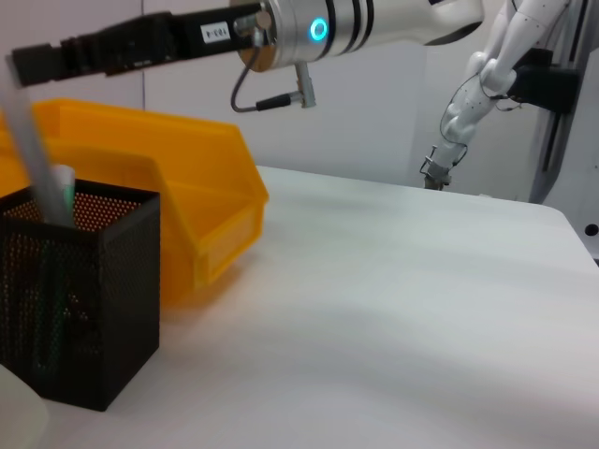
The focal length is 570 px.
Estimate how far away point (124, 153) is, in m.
0.378
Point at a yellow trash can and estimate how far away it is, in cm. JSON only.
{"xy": [202, 168], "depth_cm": 51.0}
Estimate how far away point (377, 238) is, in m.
0.599
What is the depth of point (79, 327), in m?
0.304
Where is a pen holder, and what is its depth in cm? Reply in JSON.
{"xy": [80, 289], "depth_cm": 29.5}
